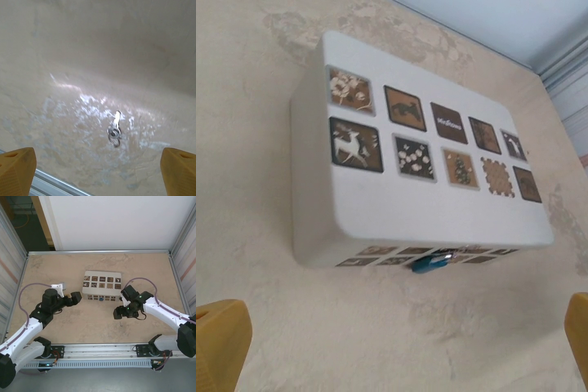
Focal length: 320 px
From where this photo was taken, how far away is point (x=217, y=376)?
Roughly 82 millimetres.
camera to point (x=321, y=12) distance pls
I'd say 399 millimetres.
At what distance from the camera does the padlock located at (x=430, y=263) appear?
I'd say 283 millimetres.
